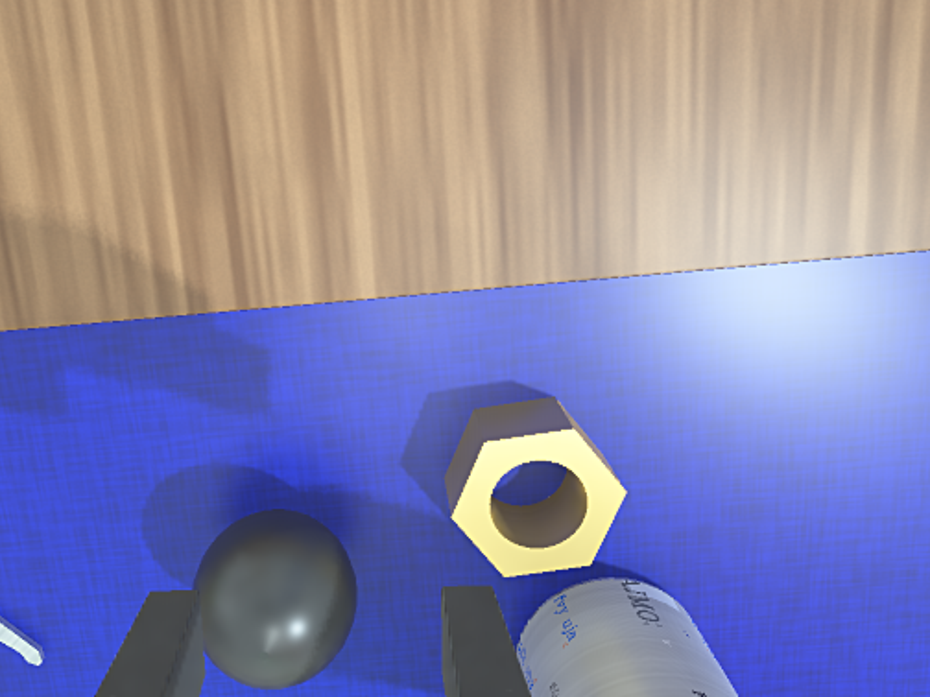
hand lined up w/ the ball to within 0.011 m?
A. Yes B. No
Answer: B
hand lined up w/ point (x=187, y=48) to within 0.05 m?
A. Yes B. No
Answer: B
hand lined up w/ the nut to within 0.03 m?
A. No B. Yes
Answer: A
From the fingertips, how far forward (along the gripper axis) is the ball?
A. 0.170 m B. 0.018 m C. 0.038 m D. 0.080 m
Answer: C
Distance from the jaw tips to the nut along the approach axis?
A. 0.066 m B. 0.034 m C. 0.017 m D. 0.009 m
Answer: A
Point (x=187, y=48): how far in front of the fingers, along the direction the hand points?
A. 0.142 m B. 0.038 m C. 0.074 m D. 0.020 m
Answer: C
